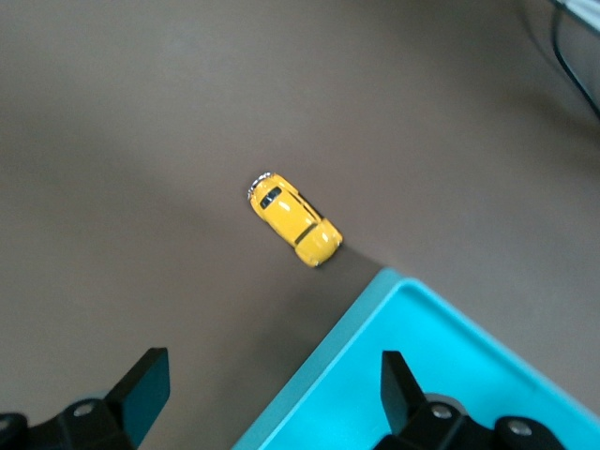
Q1. Which way must you shift to be aligned with the car @ <276, 201>: left or right?
A1. left

Q2. How much farther forward along the gripper's pointing direction is the car @ <276, 201> than the fingertips?
A2. 0.207 m

Q3. I want to point straight at the car @ <276, 201>. In my camera view, up or down?
A3. up

